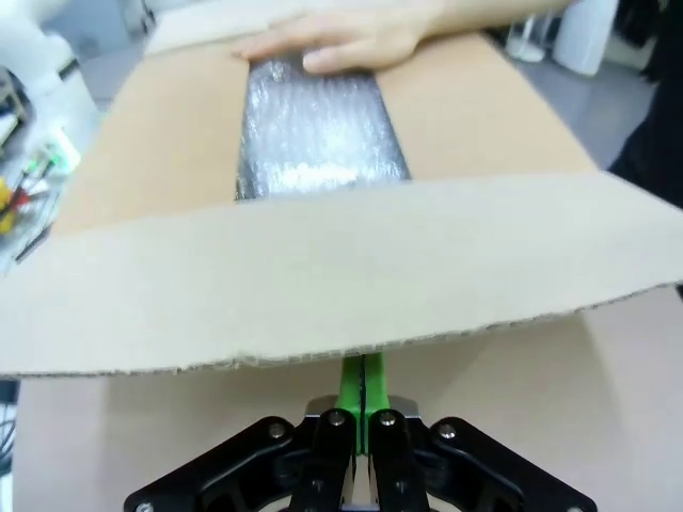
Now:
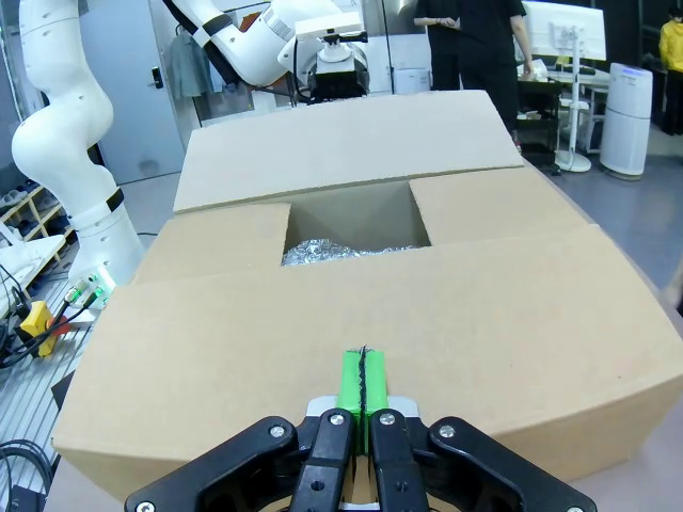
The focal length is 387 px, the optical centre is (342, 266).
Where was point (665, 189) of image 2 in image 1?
[617, 93]
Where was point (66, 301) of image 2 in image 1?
[24, 173]
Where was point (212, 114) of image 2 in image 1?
out of view
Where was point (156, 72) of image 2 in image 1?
out of view
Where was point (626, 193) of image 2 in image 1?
[577, 89]
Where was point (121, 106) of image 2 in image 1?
out of view
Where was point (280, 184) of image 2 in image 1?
[241, 28]
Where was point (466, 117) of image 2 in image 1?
out of view
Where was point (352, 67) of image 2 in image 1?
out of view
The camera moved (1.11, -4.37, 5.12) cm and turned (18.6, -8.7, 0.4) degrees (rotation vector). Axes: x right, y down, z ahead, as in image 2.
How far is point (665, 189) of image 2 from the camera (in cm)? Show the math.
Same point in image 1: (617, 93)
Lens distortion: too large to triangulate
Estimated depth ~ 223.6 cm
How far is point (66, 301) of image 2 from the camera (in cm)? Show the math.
Same point in image 1: (24, 173)
Lens distortion: too large to triangulate
Estimated depth ~ 58.8 cm
